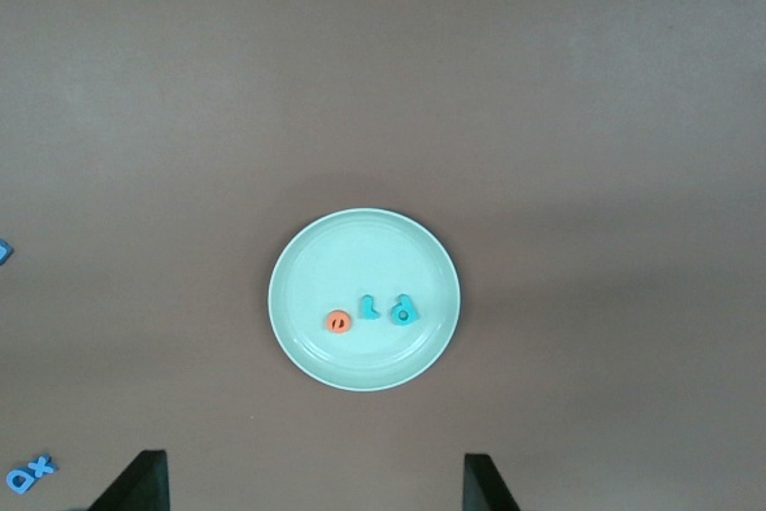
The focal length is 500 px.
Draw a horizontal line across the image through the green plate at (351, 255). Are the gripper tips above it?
No.

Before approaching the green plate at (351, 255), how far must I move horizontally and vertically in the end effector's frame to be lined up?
0.012 meters to the right and 0.044 meters up.

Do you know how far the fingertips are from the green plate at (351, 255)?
0.373 meters.

